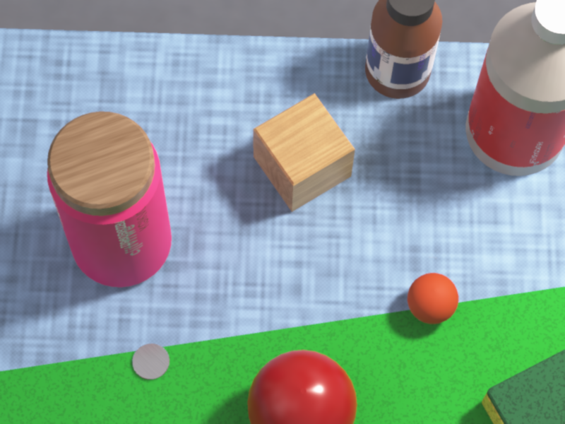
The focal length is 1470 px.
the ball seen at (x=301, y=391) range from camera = 86.4cm
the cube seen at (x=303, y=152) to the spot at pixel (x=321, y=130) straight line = 2.0cm
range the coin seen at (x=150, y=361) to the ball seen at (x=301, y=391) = 12.0cm
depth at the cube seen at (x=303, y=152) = 94.2cm
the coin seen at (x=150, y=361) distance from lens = 93.7cm
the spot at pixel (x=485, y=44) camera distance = 102.6cm
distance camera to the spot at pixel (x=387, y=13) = 93.6cm
